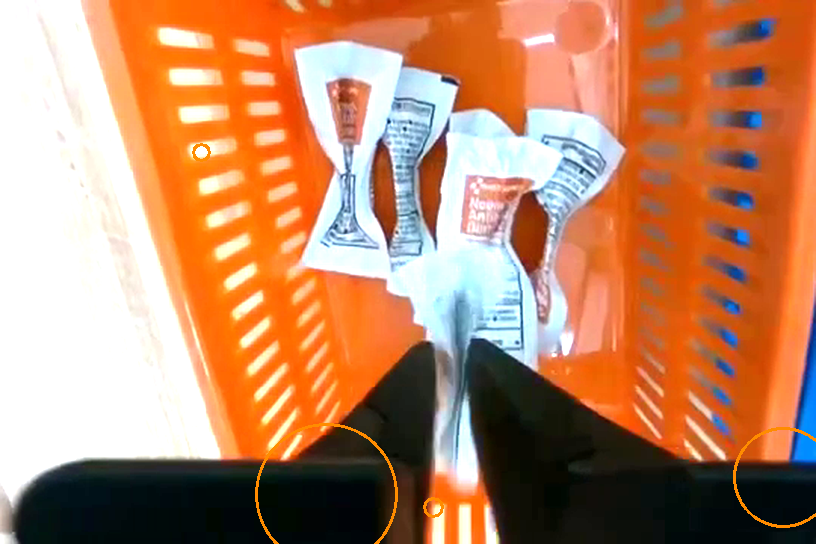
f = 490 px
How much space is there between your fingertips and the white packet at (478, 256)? 28 millimetres
